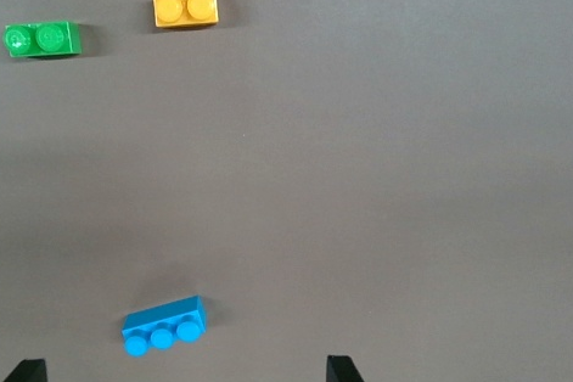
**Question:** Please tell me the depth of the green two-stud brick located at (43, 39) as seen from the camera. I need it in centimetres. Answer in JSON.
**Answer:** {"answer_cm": 45.9}

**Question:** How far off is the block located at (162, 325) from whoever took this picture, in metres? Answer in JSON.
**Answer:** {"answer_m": 0.550}

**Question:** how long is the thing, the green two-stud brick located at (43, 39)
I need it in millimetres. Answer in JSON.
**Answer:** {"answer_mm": 72}

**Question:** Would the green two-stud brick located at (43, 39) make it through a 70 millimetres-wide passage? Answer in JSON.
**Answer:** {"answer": true}

